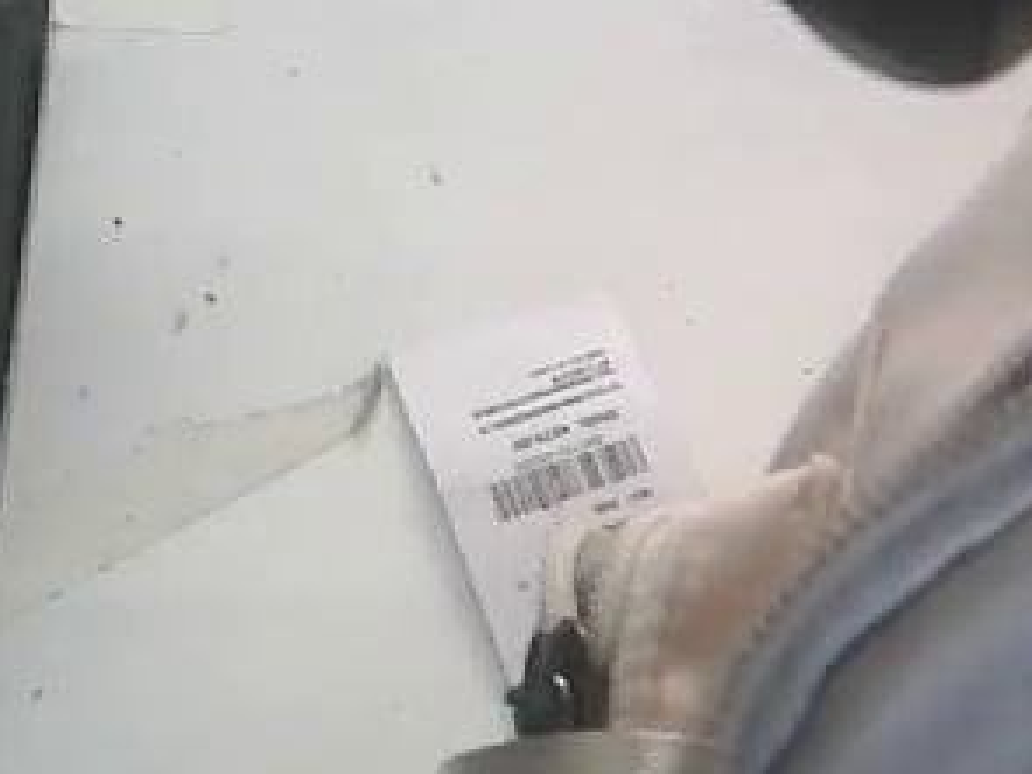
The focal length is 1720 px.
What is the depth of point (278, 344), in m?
0.34
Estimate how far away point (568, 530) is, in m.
0.32
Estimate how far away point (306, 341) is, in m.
0.34
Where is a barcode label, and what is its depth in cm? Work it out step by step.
Pixel: (533, 453)
Edges: (444, 520), (667, 427)
Span in pixels = sqrt((667 - 444)^2 + (520 - 427)^2) = 242 px
Physical span ≈ 4.7 cm
Distance = focal length * physical span / span in pixels = 1720 * 4.7 / 242 = 33.4 cm
